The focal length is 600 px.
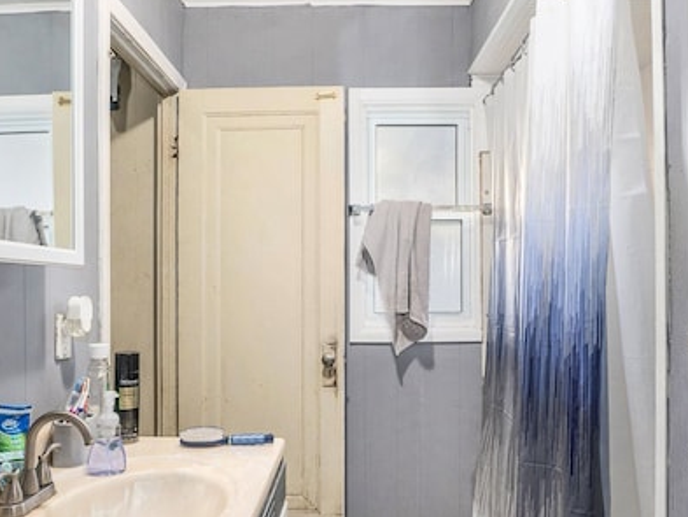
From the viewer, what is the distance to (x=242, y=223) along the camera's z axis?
8.47 feet

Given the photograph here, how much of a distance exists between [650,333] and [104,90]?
61.7 inches

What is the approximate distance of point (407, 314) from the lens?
100 inches

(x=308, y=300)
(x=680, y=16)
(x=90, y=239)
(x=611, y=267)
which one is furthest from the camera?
(x=308, y=300)

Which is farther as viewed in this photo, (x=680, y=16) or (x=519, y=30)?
(x=519, y=30)

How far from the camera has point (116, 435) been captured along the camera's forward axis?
1.36 meters

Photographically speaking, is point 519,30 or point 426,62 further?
point 426,62

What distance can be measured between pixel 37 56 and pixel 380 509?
2.22 meters

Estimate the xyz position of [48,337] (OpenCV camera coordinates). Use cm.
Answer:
(-71, 19, 143)

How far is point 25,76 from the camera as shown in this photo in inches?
46.0

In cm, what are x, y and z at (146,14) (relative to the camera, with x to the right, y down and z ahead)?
(-71, -87, 219)

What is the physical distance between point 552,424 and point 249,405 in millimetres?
1445

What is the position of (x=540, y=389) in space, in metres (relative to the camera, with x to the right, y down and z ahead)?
(0.51, 0.34, 1.53)

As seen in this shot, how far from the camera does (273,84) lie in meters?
2.74

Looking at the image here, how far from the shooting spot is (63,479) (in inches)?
48.9

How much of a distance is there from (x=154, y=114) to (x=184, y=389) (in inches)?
47.0

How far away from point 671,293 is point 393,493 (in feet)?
6.31

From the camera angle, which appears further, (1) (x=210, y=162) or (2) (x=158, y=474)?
(1) (x=210, y=162)

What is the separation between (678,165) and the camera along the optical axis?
1.01 metres

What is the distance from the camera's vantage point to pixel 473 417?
265 centimetres

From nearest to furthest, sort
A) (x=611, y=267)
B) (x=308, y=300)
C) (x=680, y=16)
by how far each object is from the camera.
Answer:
(x=680, y=16)
(x=611, y=267)
(x=308, y=300)

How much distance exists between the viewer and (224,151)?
2.60 meters

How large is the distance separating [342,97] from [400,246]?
2.23 ft
